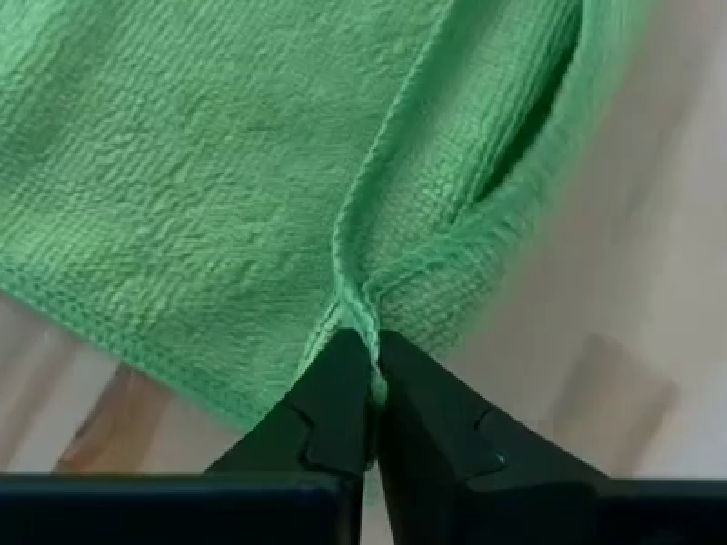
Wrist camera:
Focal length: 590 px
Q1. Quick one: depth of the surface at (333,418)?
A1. approx. 7 centimeters

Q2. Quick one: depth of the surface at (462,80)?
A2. approx. 14 centimeters

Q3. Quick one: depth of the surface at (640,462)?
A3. approx. 17 centimeters

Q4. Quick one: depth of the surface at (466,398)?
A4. approx. 8 centimeters

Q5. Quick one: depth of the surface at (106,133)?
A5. approx. 12 centimeters

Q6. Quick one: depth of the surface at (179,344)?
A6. approx. 12 centimeters

